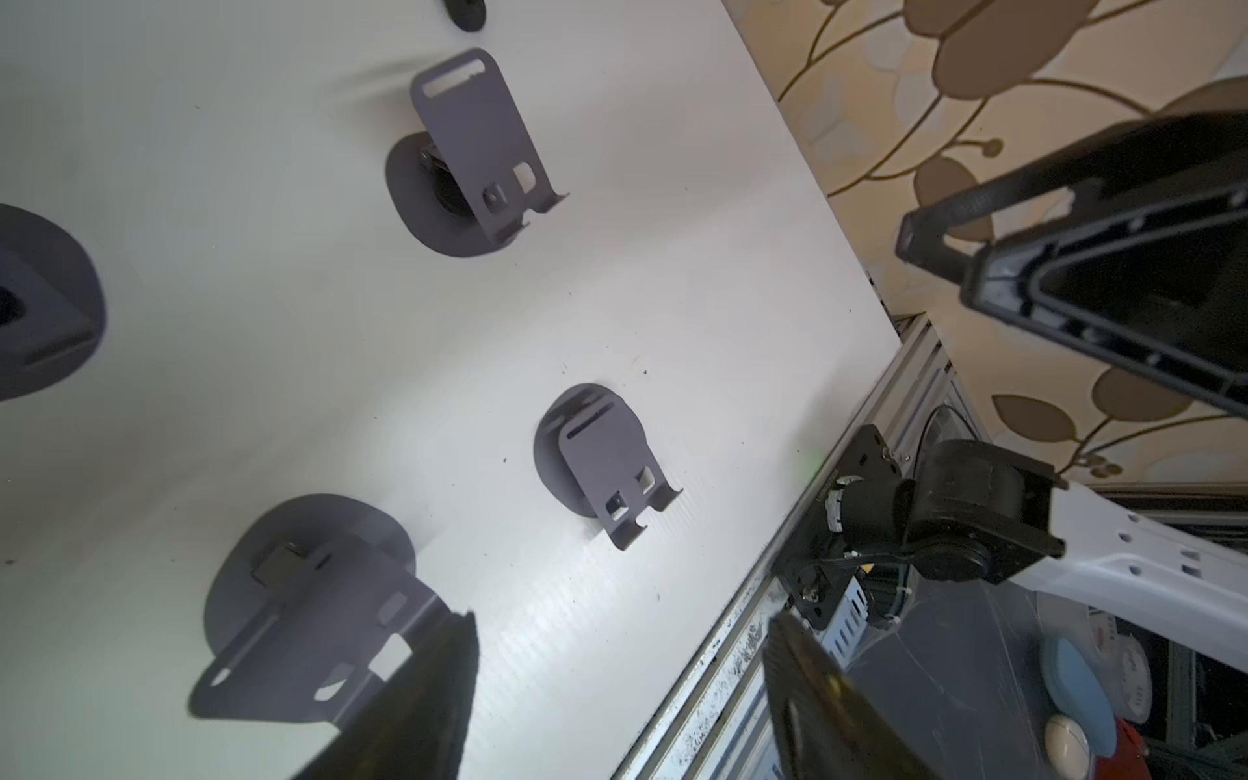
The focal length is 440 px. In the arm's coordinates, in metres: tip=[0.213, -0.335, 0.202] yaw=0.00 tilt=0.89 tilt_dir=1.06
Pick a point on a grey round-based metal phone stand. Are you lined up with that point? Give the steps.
Grey round-based metal phone stand: pixel (595, 464)
Going straight down, the gripper lands at: (456, 564)
Gap right in the picture ≈ 0.078 m
Gap up in the picture ≈ 0.055 m
Picture right, in the arm's axes = (cos(yaw), sin(yaw)) = (cos(0.00), sin(0.00)) = (1.000, 0.000)
Picture up, in the arm's axes = (-sin(yaw), cos(yaw)) = (0.000, 1.000)
Move = gap right × picture right + gap up × picture up = 0.078 × (1.000, 0.000) + 0.055 × (0.000, 1.000) = (0.078, 0.055) m
New position = tip + move = (0.213, -0.335) + (0.078, 0.055) = (0.291, -0.280) m
Length of the move = √(0.078² + 0.055²) = 0.095 m
Lined up (within 0.02 m)? 0.095 ≥ 0.02, so no
